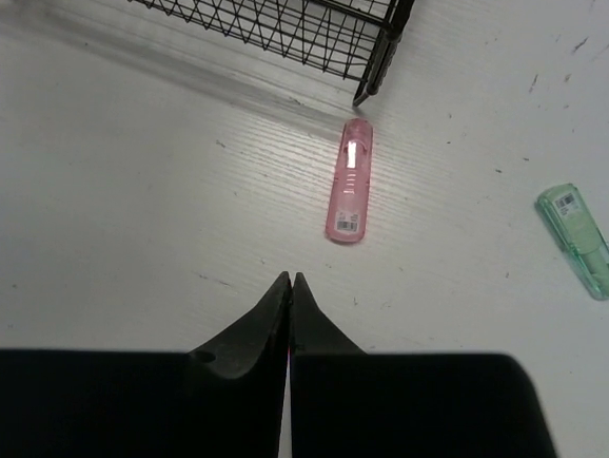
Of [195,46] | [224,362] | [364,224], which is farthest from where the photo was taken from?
[195,46]

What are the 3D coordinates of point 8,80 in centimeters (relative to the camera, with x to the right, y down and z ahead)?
(-21.5, -10.8, 30.1)

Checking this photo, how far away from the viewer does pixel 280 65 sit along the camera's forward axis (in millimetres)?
298

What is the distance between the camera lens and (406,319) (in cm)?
28.7

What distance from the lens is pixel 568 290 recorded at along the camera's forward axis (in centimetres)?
28.6

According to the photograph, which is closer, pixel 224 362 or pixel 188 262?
pixel 224 362

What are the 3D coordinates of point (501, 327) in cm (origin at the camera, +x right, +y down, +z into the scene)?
(13.8, 6.9, 28.5)

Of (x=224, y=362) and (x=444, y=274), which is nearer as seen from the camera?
(x=224, y=362)

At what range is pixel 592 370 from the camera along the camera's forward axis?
283mm

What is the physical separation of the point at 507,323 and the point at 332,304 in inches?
4.86

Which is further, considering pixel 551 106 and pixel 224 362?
pixel 551 106

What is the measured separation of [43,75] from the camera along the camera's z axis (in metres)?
0.300

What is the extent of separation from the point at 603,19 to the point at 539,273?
18.9cm

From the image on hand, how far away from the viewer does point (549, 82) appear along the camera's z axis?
11.55 inches

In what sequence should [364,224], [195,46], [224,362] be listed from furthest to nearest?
[195,46], [364,224], [224,362]

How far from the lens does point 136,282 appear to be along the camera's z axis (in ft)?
0.956

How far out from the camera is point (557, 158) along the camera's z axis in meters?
0.290

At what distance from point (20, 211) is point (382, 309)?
0.268m

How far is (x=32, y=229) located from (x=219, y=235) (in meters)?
0.135

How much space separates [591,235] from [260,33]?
0.863 ft

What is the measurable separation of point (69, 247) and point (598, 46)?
1.334 ft

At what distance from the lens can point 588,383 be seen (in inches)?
11.11

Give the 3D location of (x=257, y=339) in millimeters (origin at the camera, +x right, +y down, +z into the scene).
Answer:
(-10, 23, 86)
